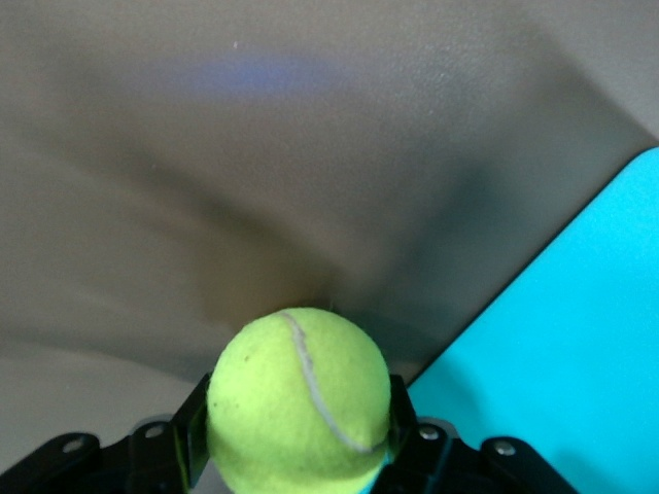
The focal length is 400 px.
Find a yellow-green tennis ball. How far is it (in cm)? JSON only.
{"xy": [299, 396], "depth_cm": 11.5}
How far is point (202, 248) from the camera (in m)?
0.135
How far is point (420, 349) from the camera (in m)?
0.186
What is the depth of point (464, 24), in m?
0.113
